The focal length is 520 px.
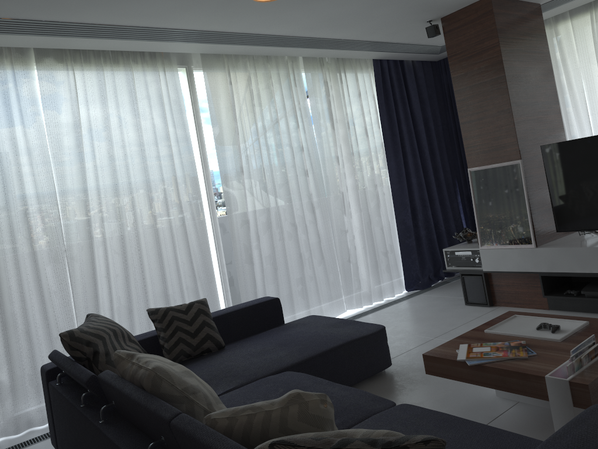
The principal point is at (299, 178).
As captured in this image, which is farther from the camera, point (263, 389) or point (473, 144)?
point (473, 144)

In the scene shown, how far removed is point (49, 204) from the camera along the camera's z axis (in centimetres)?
363

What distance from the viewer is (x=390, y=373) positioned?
10.9 feet

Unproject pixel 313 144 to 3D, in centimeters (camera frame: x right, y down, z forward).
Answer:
(14, -33, 503)

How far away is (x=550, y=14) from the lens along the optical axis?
5049 millimetres

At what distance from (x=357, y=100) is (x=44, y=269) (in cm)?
336

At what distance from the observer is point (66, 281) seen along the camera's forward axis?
3626mm

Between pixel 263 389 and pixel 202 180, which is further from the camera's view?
pixel 202 180

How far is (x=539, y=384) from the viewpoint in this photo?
6.88 ft

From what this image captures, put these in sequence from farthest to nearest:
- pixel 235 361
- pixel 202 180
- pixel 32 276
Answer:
1. pixel 202 180
2. pixel 32 276
3. pixel 235 361

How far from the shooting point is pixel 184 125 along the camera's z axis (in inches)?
169

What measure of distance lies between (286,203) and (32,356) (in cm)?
233

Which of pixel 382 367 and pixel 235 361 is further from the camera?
pixel 382 367

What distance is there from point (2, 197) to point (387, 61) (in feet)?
13.4

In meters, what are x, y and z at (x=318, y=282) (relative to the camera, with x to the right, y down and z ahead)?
(0.19, 0.98, 4.90)

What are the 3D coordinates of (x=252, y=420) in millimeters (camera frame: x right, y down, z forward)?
(-137, 713, 1524)

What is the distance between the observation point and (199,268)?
14.0 feet

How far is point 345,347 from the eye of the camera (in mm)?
3124

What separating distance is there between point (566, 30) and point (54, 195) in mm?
4921

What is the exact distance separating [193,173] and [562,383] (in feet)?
10.1

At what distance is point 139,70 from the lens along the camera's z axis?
4.17 m

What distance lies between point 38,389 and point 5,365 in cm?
27

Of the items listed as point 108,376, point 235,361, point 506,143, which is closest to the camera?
point 108,376
